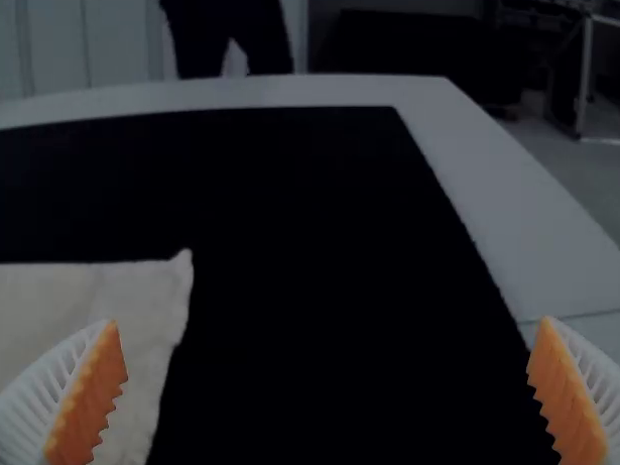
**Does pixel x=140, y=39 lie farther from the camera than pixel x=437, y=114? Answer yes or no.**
Yes.

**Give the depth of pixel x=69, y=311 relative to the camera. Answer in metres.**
0.41

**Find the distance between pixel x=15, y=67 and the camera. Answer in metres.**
3.18

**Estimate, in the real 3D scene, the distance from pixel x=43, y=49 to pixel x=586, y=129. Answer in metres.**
3.62

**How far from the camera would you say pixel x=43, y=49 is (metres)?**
3.15

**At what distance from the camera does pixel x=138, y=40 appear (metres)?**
3.21

